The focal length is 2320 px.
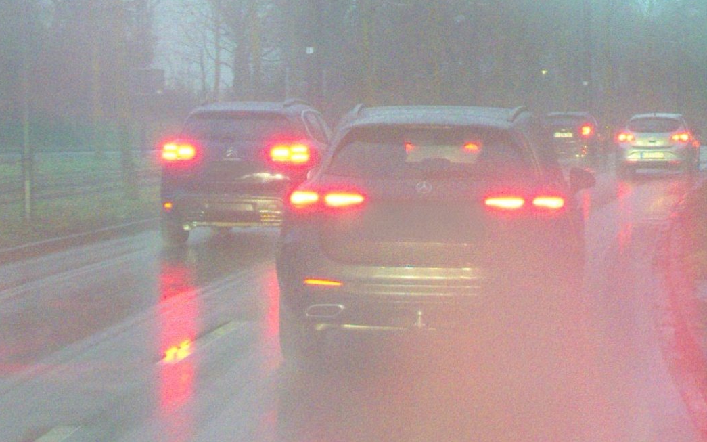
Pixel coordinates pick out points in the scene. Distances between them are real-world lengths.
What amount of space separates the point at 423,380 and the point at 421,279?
1.91 ft

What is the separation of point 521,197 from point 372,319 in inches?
42.9

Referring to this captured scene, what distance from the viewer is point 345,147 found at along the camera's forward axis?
13.4 metres

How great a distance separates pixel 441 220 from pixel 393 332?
69 centimetres

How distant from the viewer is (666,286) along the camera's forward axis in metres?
13.0

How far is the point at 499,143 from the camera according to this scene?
1315 cm

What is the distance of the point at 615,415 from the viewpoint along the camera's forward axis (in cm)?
1286

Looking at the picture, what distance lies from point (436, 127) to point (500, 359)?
1.35 m

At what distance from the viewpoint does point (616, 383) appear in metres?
13.0

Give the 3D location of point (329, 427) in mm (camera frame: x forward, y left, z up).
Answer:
(13224, 134, -1166)

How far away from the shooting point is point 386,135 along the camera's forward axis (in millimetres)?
13296

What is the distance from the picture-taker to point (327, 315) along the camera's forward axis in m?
13.2

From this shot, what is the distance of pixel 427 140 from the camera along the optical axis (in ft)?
43.4

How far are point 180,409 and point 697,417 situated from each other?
2904 millimetres

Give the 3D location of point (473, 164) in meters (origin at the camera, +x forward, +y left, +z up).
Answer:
(13.13, -0.68, 0.32)

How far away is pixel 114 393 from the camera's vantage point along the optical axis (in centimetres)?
1306

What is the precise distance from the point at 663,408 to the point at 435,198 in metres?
1.73

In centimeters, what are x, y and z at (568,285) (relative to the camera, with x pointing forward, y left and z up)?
(1309, -122, -36)
